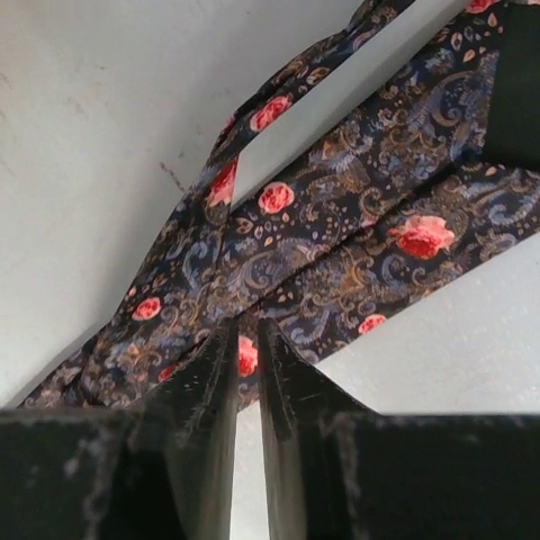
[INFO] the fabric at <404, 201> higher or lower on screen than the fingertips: higher
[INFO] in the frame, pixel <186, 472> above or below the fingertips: below
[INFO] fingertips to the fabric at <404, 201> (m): 0.069
